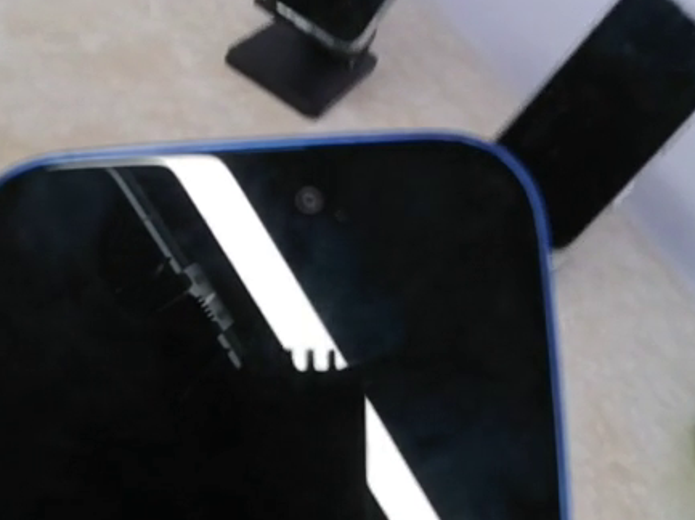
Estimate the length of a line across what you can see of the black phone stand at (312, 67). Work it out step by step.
Real size ≈ 7.1 cm
Endpoints: (258, 30), (348, 91)
Size in pixels = √((348 - 258)² + (91 - 30)²) = 109 px
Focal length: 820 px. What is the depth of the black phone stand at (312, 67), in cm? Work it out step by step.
Distance = focal length × real size / size in pixels = 820 × 7.1 / 109 = 53.4 cm
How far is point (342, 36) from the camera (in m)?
0.46
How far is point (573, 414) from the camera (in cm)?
41.3
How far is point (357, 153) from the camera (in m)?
0.10
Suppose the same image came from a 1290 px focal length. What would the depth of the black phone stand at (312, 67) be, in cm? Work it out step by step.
Distance = focal length × real size / size in pixels = 1290 × 7.1 / 109 = 84.0 cm
